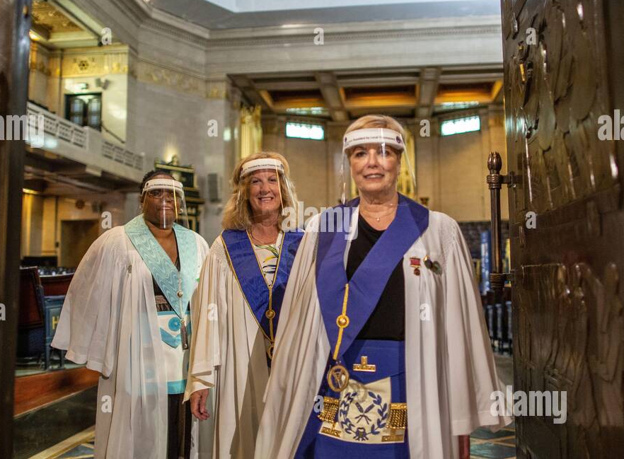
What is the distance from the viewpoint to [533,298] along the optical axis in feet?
7.35

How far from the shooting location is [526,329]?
2.35m

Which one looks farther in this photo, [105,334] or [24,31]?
[105,334]

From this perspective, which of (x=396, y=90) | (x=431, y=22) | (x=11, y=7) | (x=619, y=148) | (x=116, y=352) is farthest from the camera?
(x=396, y=90)

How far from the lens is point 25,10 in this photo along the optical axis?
6.38ft

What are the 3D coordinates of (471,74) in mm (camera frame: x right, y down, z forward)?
(4927, -4769, 17534)

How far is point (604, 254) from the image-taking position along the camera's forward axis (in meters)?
1.63

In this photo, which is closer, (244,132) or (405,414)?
(405,414)

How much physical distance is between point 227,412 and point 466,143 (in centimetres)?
2048

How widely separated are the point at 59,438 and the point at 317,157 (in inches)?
711

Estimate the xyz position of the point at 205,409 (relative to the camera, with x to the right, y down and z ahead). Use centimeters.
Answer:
(-48, 82, 254)

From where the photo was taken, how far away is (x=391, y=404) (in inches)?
78.3

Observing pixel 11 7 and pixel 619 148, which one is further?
pixel 11 7

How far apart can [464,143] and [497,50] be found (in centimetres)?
618

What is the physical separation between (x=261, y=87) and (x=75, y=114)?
578 cm

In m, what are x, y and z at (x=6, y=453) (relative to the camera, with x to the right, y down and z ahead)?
(-1.00, 0.73, 1.82)

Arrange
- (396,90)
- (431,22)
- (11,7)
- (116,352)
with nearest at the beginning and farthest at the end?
(11,7)
(116,352)
(431,22)
(396,90)

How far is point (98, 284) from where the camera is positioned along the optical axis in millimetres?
3057

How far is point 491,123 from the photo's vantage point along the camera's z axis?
20569 millimetres

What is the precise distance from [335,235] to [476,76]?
55.5 ft

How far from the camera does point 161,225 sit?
325cm

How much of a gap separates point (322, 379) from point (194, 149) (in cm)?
1547

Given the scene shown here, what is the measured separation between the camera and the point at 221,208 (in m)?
16.0
